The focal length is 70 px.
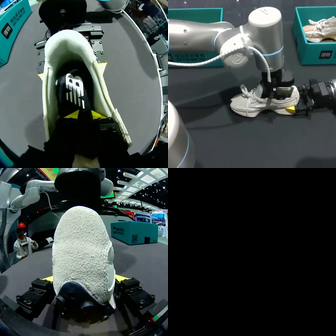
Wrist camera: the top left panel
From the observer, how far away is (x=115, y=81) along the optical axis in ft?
0.590

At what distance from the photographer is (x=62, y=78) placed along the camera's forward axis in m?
0.129

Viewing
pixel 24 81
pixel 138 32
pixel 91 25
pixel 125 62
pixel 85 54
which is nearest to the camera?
pixel 85 54

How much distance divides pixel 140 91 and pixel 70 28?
0.248 m

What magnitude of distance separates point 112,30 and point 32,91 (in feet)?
1.063

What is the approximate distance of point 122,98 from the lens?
0.575 feet

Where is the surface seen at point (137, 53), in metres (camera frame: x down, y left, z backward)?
(-0.116, -0.197, -0.208)

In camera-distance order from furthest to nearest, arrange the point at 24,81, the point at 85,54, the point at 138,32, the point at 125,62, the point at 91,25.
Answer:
1. the point at 138,32
2. the point at 125,62
3. the point at 24,81
4. the point at 91,25
5. the point at 85,54

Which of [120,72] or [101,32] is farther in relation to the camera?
[120,72]

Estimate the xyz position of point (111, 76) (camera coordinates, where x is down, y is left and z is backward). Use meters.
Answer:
(-0.020, -0.070, -0.181)

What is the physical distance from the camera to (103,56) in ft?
0.386

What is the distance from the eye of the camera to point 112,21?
8.75 inches

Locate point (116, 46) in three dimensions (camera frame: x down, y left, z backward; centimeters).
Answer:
(-11.9, -10.0, -19.8)

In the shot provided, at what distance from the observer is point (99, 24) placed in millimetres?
209

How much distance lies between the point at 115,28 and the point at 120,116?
31.4 cm

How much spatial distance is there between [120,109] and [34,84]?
0.228 m

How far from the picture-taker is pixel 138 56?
0.677 ft

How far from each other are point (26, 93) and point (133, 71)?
0.313 metres

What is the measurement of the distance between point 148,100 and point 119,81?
0.484ft

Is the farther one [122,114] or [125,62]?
[125,62]

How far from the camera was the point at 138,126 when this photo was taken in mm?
169

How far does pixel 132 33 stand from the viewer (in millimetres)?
229

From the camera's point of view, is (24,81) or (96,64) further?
(24,81)
